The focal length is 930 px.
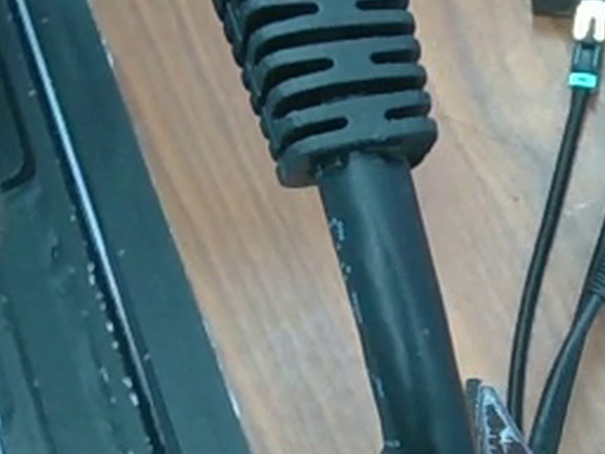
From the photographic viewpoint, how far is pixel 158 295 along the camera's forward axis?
0.421 m

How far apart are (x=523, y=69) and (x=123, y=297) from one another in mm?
203

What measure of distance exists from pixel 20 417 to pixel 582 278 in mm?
246

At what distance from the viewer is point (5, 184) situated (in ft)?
1.483

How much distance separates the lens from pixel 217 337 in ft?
1.331

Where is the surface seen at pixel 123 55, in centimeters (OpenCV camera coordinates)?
(-8.2, -8.0, 46.4)

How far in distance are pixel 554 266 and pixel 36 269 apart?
0.229 meters

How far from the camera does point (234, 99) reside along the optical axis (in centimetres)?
43.9

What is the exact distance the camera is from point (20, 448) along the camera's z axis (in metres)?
0.411

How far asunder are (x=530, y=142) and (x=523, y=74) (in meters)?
0.033

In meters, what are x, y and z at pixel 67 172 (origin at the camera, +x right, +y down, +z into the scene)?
(-0.106, -0.024, 0.452)

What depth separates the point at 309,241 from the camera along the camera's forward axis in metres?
0.407

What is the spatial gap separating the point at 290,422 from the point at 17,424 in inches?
4.69

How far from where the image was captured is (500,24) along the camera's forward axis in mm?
413

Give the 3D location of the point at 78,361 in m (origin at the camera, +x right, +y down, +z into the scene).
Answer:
(-0.095, 0.059, 0.419)

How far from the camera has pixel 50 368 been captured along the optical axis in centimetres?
42.1

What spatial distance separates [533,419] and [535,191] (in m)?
0.097

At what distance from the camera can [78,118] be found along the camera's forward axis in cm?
46.1
